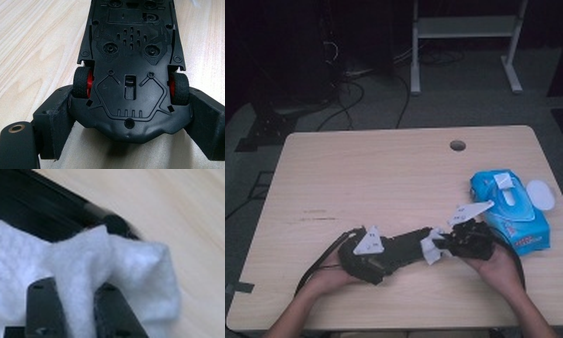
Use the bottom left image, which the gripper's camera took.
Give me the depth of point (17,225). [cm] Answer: I'd estimate 14.8 centimetres.
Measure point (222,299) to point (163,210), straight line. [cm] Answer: It comes to 5.4 centimetres.
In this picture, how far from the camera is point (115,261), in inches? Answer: I'd say 4.2 inches.
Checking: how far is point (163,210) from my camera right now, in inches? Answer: It's roughly 7.7 inches from the lens.
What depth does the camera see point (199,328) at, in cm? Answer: Depth: 16.2 centimetres.
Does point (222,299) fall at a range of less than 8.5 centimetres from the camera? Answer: Nope.
